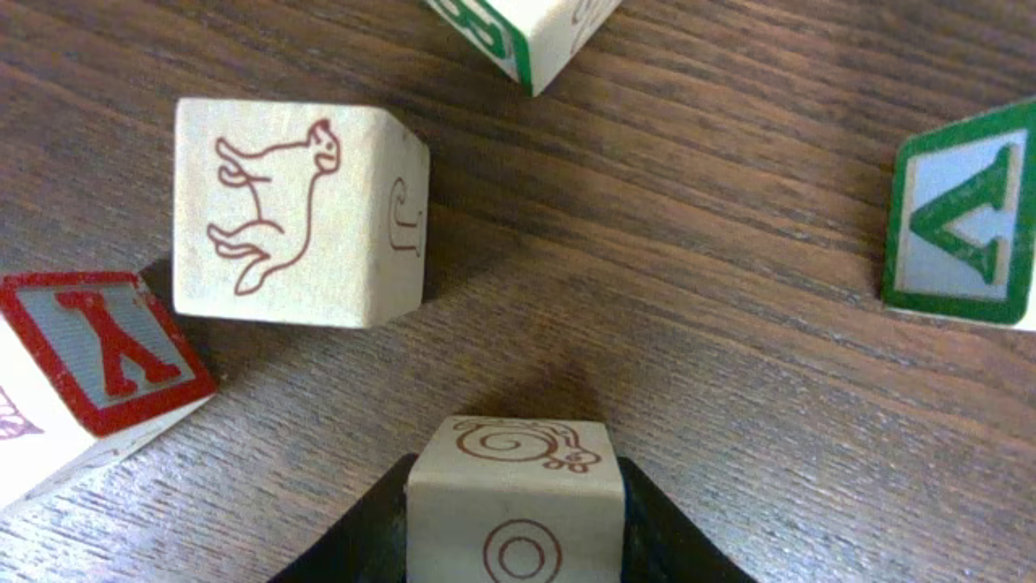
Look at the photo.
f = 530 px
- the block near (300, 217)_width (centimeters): 4
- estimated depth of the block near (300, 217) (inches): 3
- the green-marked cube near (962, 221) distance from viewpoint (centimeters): 8
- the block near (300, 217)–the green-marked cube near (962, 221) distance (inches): 4
